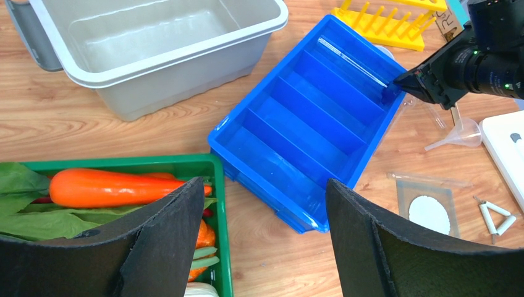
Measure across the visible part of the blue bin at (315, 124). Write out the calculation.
Physical size ≈ 19.7 cm
Edge pixels: (262, 80), (366, 163)
Size in the image = √((366 - 262)² + (163 - 80)²) = 133 px
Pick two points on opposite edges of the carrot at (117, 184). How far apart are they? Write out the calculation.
Physical size ≈ 3.9 cm
Edge pixels: (117, 172), (117, 206)
Size in the image = 206 - 172 = 34 px
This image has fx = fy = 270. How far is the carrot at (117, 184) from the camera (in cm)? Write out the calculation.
Distance from the camera = focal length · physical size / size in the image = 270 · 3.9 / 34 = 31.0 cm
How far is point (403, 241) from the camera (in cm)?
6.8
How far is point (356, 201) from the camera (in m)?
0.107
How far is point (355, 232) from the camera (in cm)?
10.1
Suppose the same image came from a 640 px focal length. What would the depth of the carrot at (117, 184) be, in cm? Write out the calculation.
Distance from the camera = focal length · physical size / size in the image = 640 · 3.9 / 34 = 73.4 cm
